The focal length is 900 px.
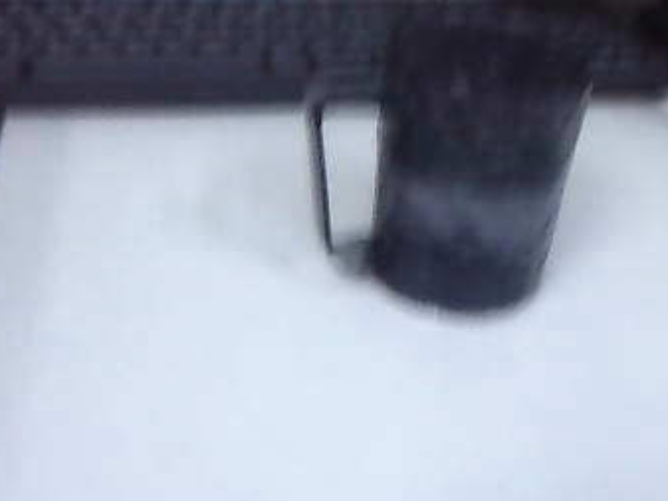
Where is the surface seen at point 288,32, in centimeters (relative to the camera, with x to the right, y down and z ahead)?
(-2.5, -12.4, 52.2)

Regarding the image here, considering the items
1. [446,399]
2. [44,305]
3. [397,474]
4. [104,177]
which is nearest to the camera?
[397,474]

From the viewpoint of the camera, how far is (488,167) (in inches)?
12.03

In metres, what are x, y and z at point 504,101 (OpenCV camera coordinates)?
(0.056, -0.049, 0.292)

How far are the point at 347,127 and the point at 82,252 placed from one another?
0.538 feet

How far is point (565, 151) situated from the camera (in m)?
0.32

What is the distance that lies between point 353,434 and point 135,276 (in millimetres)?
117

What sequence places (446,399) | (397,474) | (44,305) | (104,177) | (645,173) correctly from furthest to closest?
(645,173) → (104,177) → (44,305) → (446,399) → (397,474)

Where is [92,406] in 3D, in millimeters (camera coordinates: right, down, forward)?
(-77, 50, 300)

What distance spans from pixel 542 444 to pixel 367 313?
8.7cm

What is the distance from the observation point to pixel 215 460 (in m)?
0.28

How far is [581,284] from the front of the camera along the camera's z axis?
36.9cm

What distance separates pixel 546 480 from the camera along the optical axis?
279 mm

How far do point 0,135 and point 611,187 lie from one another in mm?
295

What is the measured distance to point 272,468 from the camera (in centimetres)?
28.1

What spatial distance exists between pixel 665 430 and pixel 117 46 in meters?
0.34

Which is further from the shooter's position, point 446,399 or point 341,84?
point 341,84

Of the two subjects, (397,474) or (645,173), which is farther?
(645,173)

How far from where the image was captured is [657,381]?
320 millimetres

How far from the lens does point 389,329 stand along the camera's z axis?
0.34 metres

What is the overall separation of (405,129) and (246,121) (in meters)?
0.18

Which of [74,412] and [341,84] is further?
[341,84]

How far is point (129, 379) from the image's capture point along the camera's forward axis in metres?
0.31
